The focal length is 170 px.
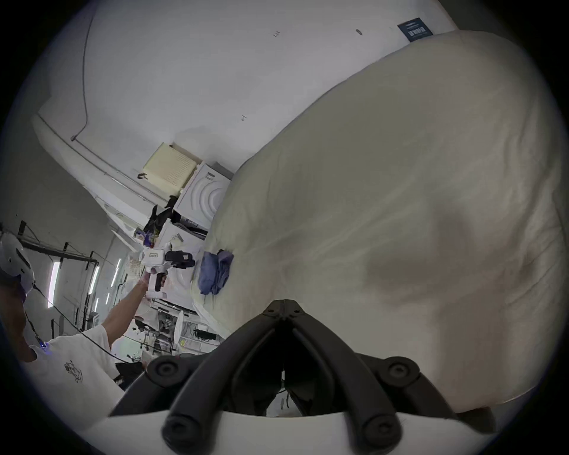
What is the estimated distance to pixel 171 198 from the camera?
4.745 ft

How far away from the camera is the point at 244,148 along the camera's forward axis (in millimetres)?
1339

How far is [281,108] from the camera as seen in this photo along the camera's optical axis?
0.949 meters

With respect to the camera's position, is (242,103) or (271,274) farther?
(242,103)

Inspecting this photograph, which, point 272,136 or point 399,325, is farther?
point 272,136

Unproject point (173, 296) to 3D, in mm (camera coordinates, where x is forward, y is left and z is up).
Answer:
(999, 813, -500)

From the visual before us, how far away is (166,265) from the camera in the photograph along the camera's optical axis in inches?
21.48

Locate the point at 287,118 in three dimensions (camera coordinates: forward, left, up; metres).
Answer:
(1.008, -0.017, 0.756)

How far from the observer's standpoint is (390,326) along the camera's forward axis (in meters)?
0.138

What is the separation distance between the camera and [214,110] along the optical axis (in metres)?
1.032

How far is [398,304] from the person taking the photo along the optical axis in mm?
144

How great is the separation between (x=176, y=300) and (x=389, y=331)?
4.357ft

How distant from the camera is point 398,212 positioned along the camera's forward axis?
19.2cm

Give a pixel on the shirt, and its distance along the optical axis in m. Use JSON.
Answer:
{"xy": [214, 273], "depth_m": 0.542}

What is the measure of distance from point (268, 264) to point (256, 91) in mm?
1107

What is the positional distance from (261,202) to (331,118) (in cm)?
39.3

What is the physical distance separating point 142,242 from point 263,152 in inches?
45.29

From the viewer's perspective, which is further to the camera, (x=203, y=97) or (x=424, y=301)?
(x=203, y=97)
